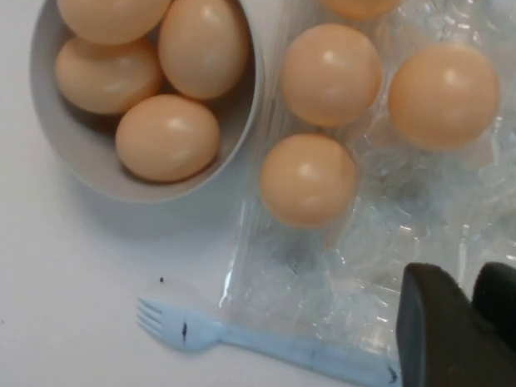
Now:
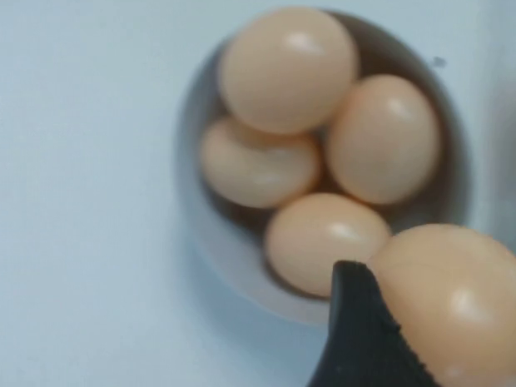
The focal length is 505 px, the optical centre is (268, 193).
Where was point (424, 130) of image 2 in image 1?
[228, 32]
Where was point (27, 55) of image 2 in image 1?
out of view
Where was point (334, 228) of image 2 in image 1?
[170, 123]
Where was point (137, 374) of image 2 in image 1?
[48, 276]
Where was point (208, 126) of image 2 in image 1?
[58, 45]
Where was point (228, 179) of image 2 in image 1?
[78, 89]
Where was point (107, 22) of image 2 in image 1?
out of view
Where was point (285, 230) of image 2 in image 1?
[131, 129]
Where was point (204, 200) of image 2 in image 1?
[67, 112]
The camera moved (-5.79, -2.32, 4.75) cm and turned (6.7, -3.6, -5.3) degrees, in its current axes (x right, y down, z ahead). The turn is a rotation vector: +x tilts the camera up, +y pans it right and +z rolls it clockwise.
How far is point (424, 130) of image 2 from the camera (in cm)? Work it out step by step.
Same point in image 1: (228, 32)
Lens distortion: small
With the camera's turn undone = (228, 32) rotated by (-6.7, 3.6, 5.3) degrees = (272, 94)
Shift in x = 272 - 424 = -152 px
Pixels from centre = 272 - 268 = 4 px
Depth = (focal length · move right - pixels from centre · move ahead) / shift = (505 · (-5.79) - 4 · 4.75) / (-152) = (-2923.95 - 19) / (-152) = -2942.95 / (-152) = 19.4 cm
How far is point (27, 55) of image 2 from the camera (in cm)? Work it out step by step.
Same point in image 1: out of view, so can't triangulate
Estimated depth ≈ 33.4 cm
